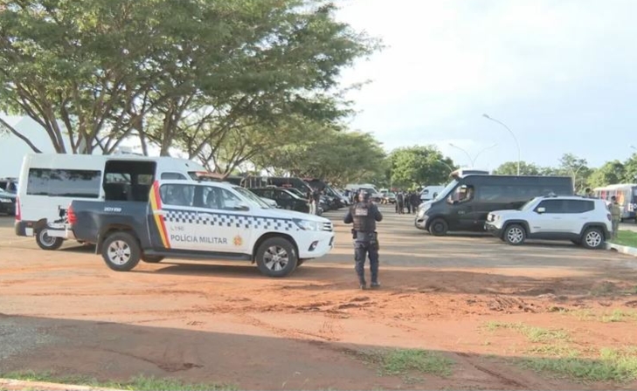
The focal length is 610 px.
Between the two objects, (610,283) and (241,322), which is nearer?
(241,322)

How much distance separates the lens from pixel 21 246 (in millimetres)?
15562

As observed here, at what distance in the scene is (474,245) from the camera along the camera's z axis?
61.1 ft

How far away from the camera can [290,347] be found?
6.35 m

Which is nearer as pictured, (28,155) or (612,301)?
(612,301)

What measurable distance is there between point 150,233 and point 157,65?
31.6 feet

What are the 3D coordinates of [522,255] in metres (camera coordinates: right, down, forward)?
(5.37, 1.57, 16.00)

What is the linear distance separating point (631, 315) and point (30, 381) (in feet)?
24.1

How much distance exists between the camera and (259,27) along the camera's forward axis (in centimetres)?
1999

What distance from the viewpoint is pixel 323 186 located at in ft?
138

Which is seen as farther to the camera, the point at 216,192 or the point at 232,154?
the point at 232,154

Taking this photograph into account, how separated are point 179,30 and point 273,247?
312 inches

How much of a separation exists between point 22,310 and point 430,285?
630 cm

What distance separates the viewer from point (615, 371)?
5.55m

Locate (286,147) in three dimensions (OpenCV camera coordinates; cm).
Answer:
(-241, -354, 4547)

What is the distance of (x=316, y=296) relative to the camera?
937 centimetres

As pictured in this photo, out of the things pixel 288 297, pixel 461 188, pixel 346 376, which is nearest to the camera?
pixel 346 376

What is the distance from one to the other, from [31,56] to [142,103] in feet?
24.7

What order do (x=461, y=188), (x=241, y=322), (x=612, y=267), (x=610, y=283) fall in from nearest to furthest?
(x=241, y=322)
(x=610, y=283)
(x=612, y=267)
(x=461, y=188)

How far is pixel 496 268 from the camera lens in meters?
13.1

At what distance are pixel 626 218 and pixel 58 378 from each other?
4074 centimetres

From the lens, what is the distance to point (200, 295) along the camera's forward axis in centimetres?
935

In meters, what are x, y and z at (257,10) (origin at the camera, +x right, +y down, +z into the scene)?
(-1.83, -5.55, 18.24)
